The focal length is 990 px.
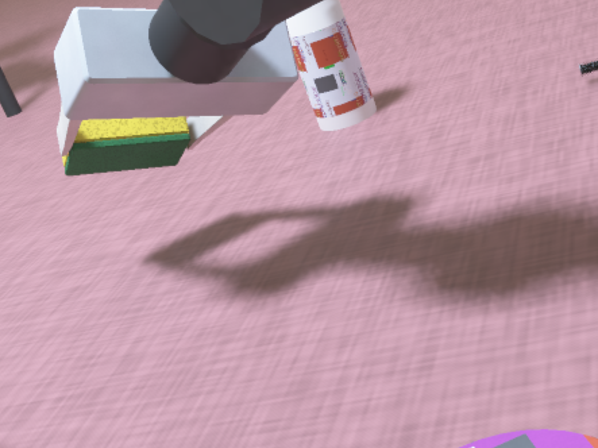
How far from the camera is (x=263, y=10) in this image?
51.7 centimetres

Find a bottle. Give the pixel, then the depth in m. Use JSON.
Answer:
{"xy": [330, 66], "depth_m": 0.997}

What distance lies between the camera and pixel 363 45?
1349mm

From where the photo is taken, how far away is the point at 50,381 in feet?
2.33

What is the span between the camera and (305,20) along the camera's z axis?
98.1 cm

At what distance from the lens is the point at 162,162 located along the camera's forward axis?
2.761 feet

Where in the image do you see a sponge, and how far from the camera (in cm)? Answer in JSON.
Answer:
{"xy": [127, 145], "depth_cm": 78.6}

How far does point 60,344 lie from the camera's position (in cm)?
76.5

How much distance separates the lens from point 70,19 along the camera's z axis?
2.117 ft
